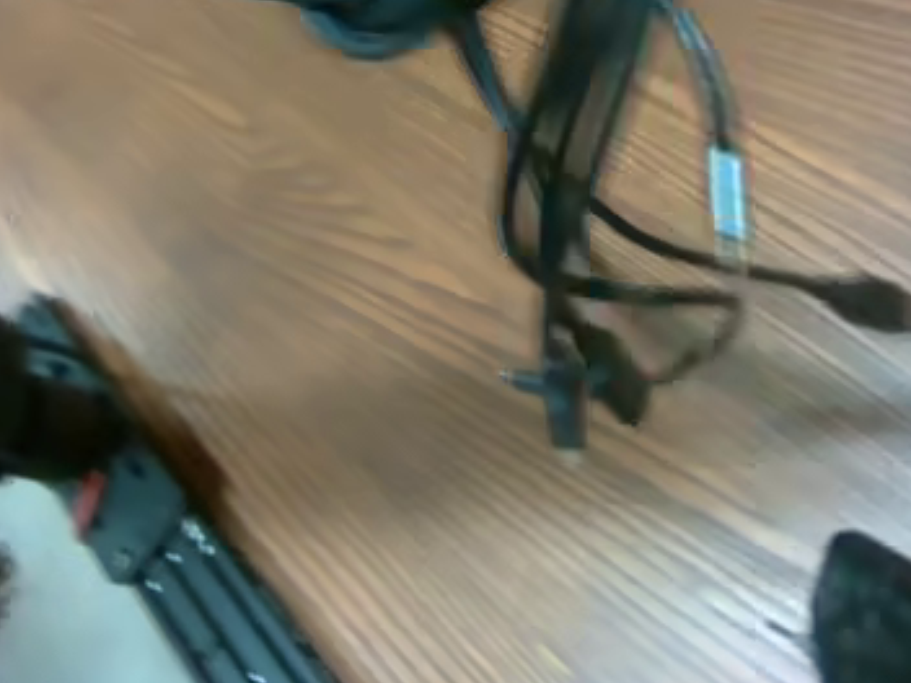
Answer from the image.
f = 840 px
> With the gripper at the image centre, which of its sides is less likely to bump the silver-tipped plug located at (x=728, y=200), left or right?
left
> Does nudging the silver-tipped plug located at (x=728, y=200) toward the right edge of the picture mean closing in on the black rail located at (x=221, y=580) sideways?
no
> Within the frame, could more equal-width items be lined up side by side to the right of the black rail located at (x=221, y=580) than to its left?
yes
